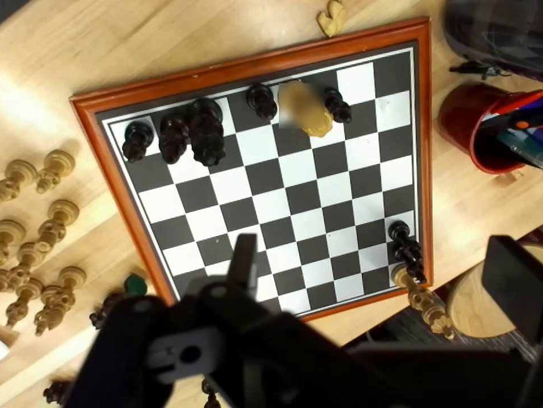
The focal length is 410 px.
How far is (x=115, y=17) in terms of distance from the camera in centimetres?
40.1

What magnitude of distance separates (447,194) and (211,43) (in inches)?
14.14

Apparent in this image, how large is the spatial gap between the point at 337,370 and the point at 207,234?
428 millimetres

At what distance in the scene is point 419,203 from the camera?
527 millimetres

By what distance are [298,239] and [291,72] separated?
0.203 m

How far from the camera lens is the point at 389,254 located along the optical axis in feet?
1.827

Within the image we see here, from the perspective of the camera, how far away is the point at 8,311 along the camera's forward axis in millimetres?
478

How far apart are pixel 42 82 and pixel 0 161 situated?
3.87 inches

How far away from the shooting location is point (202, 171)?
459mm

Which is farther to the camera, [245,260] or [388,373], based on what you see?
[245,260]

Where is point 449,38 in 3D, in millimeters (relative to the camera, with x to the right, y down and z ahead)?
(195, -181, 443)

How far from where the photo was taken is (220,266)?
1.707 feet

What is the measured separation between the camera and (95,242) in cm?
50.2

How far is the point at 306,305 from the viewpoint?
57.1 cm

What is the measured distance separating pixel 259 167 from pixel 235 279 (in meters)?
0.350

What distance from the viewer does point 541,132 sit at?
421 mm

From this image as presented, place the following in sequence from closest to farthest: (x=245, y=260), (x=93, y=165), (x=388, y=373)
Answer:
(x=388, y=373), (x=245, y=260), (x=93, y=165)

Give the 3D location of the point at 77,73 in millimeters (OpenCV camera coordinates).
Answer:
(-189, -128, 418)

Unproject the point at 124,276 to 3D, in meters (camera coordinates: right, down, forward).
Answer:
(-0.183, 0.091, 0.530)

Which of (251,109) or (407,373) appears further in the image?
(251,109)

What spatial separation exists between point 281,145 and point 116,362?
385mm

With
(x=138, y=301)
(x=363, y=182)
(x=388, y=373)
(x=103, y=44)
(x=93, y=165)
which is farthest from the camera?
(x=363, y=182)
